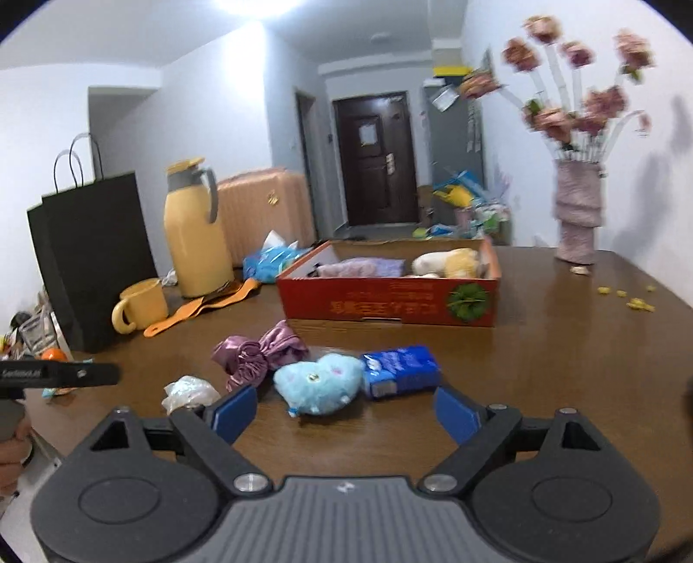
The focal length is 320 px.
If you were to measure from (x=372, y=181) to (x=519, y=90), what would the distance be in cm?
356.7

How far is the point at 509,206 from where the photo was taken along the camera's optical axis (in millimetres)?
1978

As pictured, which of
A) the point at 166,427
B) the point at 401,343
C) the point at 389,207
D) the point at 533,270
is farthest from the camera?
the point at 389,207

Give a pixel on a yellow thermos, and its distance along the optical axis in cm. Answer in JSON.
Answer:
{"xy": [197, 234], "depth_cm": 63.6}

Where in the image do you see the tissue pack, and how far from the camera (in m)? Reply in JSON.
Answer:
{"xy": [400, 370], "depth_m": 0.316}

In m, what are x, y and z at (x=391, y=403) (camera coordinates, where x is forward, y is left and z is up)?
(0.313, -0.043, -0.091)

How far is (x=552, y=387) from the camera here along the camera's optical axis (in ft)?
0.945

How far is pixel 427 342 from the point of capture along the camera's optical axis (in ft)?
1.335

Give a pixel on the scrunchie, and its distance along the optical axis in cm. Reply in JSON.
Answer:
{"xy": [257, 353], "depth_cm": 35.1}

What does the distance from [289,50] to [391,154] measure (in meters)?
2.244

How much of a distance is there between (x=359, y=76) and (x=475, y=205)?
3.358 metres

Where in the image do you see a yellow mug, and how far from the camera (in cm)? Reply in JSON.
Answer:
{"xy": [140, 303], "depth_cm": 54.1}

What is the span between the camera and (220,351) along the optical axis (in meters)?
0.323

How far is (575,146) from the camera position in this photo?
0.492 m

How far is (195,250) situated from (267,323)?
0.287 m

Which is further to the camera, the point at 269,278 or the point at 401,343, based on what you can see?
the point at 269,278

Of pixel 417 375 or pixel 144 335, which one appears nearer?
pixel 417 375

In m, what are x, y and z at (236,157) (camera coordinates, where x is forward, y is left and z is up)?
(2.769, 1.101, 1.521)

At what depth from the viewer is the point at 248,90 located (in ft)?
8.031

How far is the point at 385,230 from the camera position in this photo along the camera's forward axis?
15.130 ft

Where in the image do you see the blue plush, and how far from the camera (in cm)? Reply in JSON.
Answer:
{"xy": [320, 383], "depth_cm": 29.7}

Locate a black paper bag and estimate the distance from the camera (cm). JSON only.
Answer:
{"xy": [91, 256], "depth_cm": 48.0}

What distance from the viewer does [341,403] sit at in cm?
29.7
